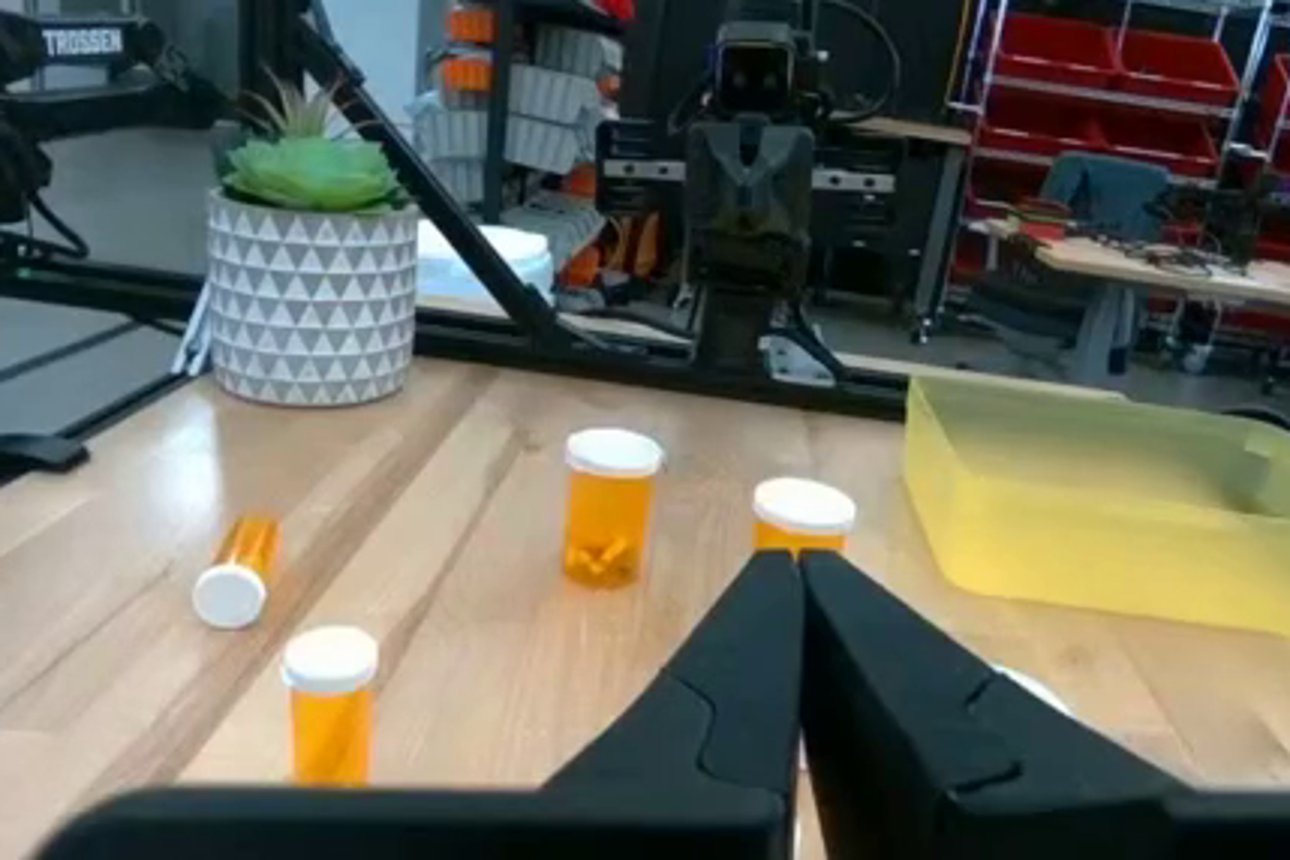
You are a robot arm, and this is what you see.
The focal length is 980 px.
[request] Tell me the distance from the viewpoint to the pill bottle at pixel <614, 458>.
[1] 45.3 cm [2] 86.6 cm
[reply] 1
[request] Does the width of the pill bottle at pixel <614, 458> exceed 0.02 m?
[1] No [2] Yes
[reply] 2
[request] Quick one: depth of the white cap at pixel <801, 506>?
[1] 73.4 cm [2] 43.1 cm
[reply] 2
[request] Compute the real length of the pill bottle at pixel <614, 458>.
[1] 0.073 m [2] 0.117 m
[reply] 1
